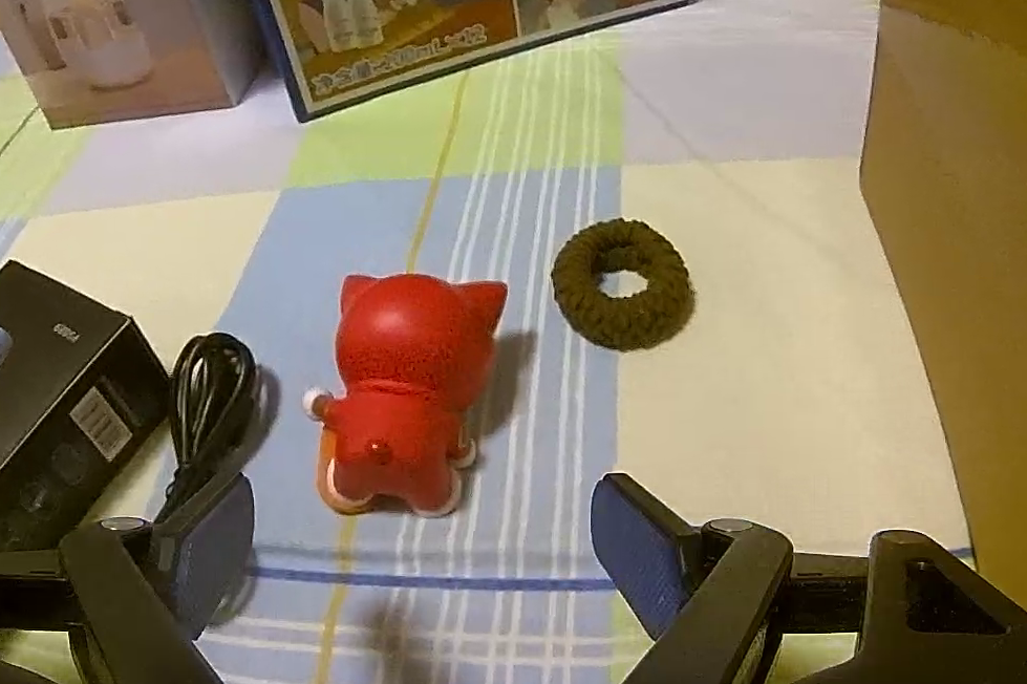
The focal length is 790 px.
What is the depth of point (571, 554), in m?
0.20
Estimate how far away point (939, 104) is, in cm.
18.0
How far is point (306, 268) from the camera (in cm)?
29.8
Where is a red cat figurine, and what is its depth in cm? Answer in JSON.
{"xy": [413, 338], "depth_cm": 21.2}
